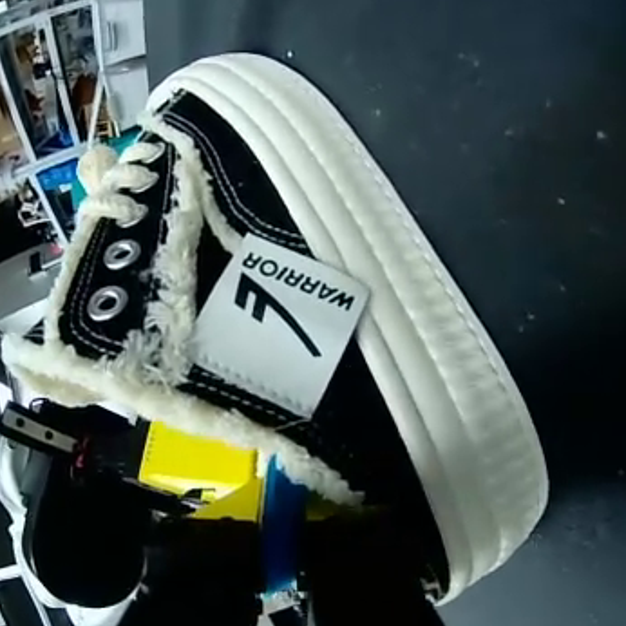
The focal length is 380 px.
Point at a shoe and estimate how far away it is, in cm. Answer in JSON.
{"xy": [420, 431], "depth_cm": 7.6}
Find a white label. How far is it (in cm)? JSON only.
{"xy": [279, 315], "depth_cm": 8.5}
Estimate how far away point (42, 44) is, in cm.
149.0
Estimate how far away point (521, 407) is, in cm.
7.3
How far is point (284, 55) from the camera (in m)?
0.124
